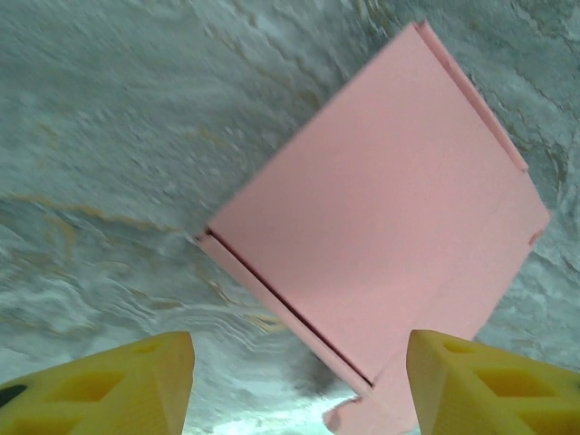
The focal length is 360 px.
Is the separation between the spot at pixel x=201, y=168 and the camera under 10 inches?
yes

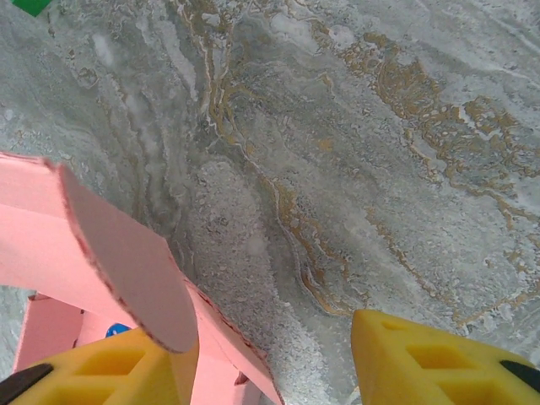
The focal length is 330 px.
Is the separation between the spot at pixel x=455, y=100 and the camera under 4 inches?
no

